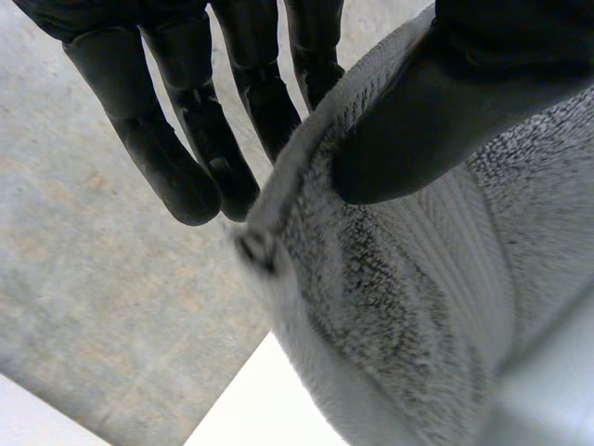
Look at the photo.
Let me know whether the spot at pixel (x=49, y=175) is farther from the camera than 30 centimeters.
Yes.
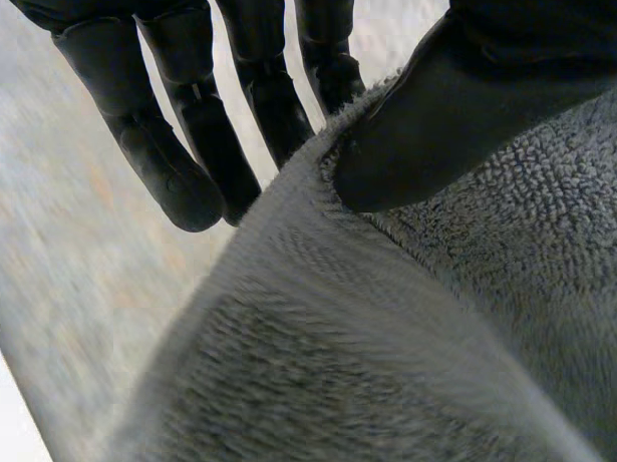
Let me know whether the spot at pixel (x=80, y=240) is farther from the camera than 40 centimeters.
Yes.
